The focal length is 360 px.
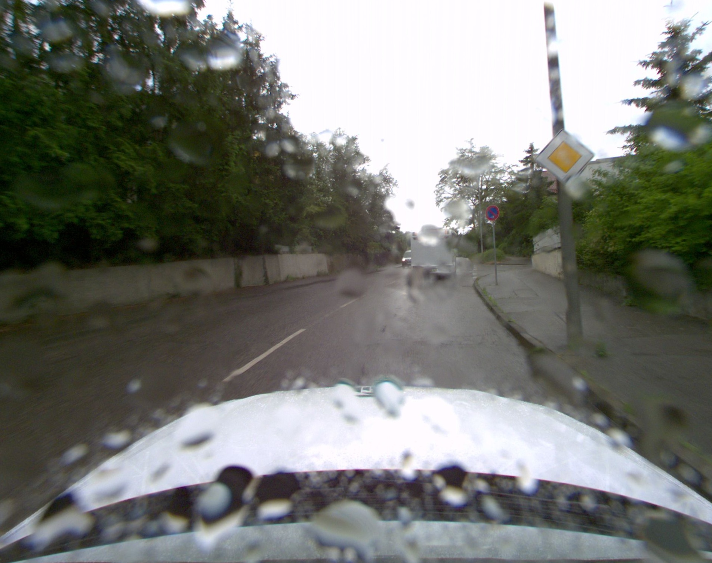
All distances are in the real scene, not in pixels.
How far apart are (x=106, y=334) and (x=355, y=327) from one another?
494cm

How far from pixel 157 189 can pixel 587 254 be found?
42.9 feet

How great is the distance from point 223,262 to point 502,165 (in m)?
12.6

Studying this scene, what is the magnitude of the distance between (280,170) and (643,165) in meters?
14.4

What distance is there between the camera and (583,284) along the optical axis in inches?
457

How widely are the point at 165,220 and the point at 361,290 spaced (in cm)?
768

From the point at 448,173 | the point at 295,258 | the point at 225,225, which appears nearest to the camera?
the point at 225,225

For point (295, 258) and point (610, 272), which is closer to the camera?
point (610, 272)

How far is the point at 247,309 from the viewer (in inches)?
407

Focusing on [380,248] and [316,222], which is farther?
[380,248]

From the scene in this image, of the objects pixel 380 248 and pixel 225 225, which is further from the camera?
pixel 380 248

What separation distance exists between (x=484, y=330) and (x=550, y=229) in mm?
10499

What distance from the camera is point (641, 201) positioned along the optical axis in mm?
6498

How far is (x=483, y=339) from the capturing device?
6.44m

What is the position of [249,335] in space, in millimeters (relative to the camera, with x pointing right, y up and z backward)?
(-2032, -997, -7076)

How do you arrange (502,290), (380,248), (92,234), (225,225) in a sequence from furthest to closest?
1. (380,248)
2. (225,225)
3. (502,290)
4. (92,234)

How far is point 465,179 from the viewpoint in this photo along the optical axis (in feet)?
153

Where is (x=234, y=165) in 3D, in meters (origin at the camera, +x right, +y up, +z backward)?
(-4.00, 3.81, -11.79)

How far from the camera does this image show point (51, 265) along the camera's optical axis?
893 cm

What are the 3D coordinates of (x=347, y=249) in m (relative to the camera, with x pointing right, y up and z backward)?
(-0.73, 2.68, -29.98)

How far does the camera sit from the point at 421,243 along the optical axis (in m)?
19.0

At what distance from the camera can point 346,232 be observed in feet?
94.8

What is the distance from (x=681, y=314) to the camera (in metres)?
6.62
